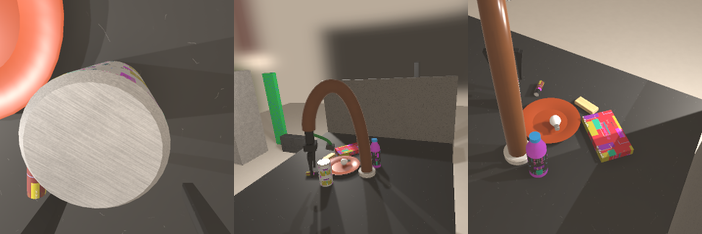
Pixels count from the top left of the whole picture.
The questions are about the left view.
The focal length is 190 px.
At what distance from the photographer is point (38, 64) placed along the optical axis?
0.17 m

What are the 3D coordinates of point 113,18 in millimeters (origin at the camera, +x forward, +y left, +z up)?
(172, 4, 90)

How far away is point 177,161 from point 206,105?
0.233ft

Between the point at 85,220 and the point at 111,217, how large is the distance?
3.5 centimetres

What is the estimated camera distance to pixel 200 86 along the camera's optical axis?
18.7 centimetres

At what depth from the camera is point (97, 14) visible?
0.17 m

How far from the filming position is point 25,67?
0.18 meters

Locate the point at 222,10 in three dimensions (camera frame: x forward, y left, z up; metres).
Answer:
(0.165, -0.093, 0.095)

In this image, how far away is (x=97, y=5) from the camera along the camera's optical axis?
0.557ft

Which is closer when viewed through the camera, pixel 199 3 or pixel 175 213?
pixel 199 3

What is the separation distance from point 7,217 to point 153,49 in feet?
0.91

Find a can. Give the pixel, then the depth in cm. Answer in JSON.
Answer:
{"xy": [95, 136], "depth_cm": 7.6}

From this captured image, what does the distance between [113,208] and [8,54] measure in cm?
21.1

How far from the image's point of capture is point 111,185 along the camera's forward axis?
8.3 centimetres

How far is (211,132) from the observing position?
0.660 feet

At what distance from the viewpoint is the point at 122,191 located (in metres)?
0.08

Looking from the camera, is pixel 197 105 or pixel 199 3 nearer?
pixel 199 3

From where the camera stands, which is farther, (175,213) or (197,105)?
(175,213)
